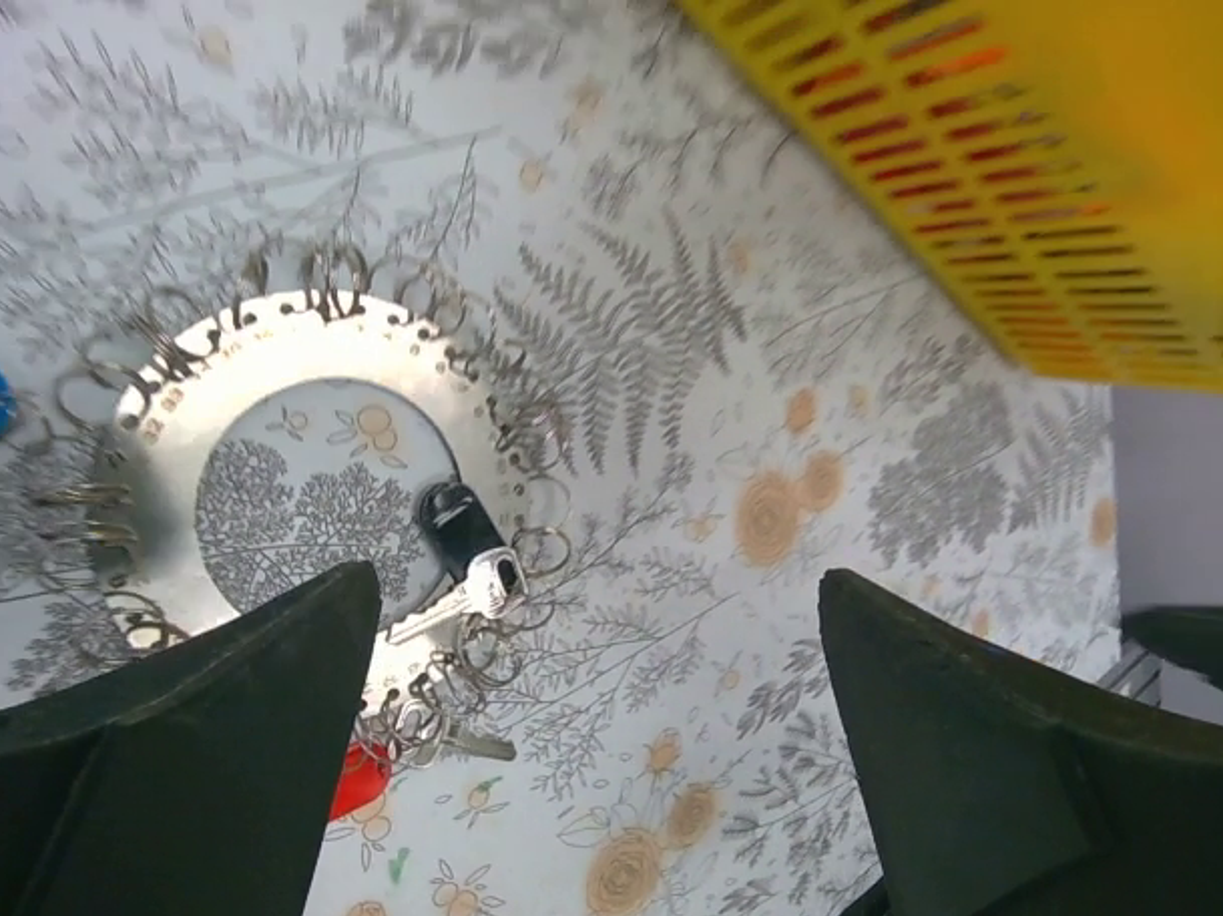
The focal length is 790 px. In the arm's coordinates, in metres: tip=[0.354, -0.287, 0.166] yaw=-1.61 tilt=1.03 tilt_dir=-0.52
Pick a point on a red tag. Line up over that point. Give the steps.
Red tag: pixel (366, 774)
Going straight down, the gripper lands at: (345, 537)
Error right in the picture ≈ 0.007 m
Error up in the picture ≈ -0.080 m
Picture right, in the arm's axes = (cos(yaw), sin(yaw)) = (cos(-1.61), sin(-1.61)) = (-0.039, -0.999)
Picture up, in the arm's axes = (-sin(yaw), cos(yaw)) = (0.999, -0.039)
Move = error right × picture right + error up × picture up = 0.007 × (-0.039, -0.999) + (-0.080) × (0.999, -0.039) = (-0.080, -0.004) m
New position = tip + move = (0.354, -0.287) + (-0.080, -0.004) = (0.274, -0.291) m
Length of the move = √((-0.080)² + (-0.004)²) = 0.080 m
Lined up to begin with (within 0.02 m)? 0.080 ≥ 0.02, so no
